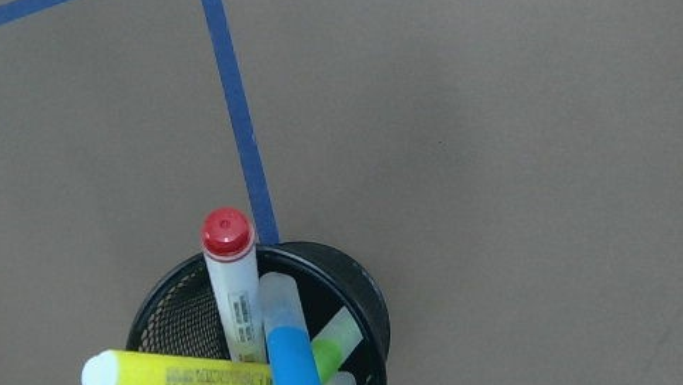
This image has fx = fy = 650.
object width the red cap:
1.5 centimeters
